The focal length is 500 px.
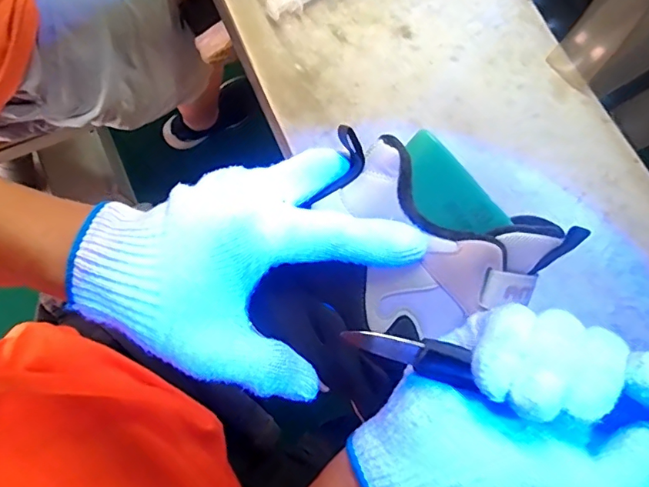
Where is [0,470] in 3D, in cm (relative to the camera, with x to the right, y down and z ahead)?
(-18.8, 13.1, 28.6)

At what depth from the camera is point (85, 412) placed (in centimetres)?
35.2

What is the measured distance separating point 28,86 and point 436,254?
0.605 meters

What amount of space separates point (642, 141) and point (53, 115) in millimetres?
709

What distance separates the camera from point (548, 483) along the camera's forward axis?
22.4cm

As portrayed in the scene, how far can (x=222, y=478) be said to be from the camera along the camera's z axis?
46.8 cm

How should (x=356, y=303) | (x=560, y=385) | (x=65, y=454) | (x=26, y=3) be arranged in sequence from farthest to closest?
(x=26, y=3) → (x=65, y=454) → (x=356, y=303) → (x=560, y=385)

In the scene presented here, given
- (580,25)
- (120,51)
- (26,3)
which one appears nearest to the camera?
(580,25)

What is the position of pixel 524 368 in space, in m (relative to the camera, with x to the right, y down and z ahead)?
(0.088, 0.055, 0.231)

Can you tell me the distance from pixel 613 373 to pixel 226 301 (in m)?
0.178

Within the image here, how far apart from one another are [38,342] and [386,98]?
1.355ft

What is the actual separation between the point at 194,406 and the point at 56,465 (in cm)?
16.3

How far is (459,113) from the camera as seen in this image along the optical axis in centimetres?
48.5

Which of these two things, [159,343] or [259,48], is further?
[259,48]

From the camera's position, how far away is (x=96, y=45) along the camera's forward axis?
2.151 ft

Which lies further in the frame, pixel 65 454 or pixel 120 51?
pixel 120 51

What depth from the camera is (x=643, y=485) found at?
0.744 feet

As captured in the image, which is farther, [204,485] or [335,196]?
[204,485]

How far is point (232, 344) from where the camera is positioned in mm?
253

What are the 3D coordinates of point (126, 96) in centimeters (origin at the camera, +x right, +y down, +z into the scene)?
(-29.2, -21.7, 71.7)

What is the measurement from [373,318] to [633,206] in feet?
1.083

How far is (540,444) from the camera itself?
0.765 feet

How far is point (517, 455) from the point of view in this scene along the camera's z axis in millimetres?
230
